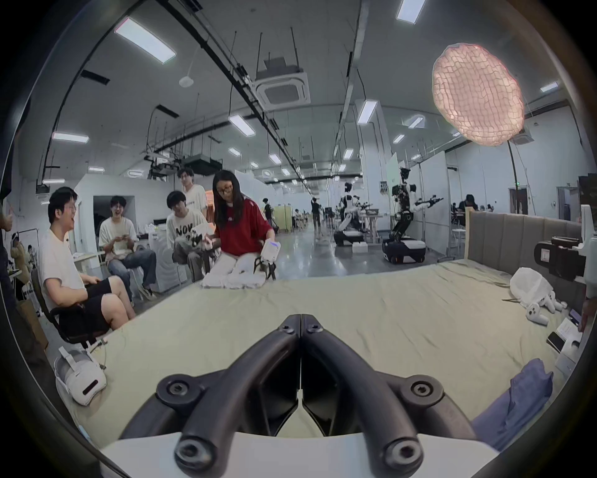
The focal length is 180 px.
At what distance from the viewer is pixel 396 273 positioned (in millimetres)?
950

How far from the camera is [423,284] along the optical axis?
2.414ft

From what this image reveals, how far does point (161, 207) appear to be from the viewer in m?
5.83

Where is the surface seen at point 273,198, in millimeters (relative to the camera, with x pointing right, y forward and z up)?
(-1132, 7644, 1813)

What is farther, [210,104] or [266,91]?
[210,104]

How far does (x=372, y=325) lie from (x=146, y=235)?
2.58 m

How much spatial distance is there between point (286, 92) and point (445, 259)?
159.75 inches

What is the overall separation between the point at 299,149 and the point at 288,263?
641.1 centimetres

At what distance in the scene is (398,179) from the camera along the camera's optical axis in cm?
335.3

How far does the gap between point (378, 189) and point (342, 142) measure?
9.201 ft

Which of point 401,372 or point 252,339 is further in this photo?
point 252,339

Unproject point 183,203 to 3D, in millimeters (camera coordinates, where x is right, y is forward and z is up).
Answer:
(-1215, 1580, 377)

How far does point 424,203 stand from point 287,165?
6.71 m

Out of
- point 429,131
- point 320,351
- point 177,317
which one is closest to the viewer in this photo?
point 320,351

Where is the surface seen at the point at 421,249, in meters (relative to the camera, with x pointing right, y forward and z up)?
(1.900, 2.318, -0.159)

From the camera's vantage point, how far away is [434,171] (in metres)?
2.34

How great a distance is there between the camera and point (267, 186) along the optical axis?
7642 millimetres

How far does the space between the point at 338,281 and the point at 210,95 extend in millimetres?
5990

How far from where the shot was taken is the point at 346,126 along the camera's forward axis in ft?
19.74

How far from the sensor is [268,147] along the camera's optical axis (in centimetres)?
708.4

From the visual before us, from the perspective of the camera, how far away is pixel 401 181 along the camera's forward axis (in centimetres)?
249.5

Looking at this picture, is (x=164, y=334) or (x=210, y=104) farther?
(x=210, y=104)

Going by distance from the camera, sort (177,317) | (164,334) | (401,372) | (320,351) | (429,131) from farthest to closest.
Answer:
(429,131) > (177,317) > (164,334) > (401,372) > (320,351)
